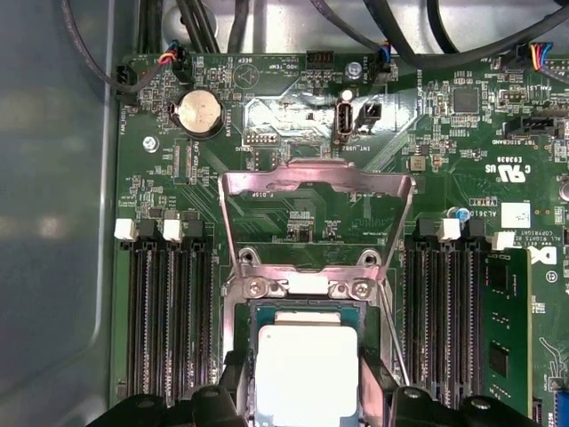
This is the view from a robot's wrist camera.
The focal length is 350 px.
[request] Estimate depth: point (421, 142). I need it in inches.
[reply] 6.4
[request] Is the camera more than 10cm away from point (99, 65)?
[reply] Yes.
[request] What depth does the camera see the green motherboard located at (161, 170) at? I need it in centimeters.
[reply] 16.5
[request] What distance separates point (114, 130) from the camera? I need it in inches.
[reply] 6.5
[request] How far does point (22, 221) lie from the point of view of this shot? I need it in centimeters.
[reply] 11.3
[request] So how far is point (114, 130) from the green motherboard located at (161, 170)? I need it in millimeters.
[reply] 29
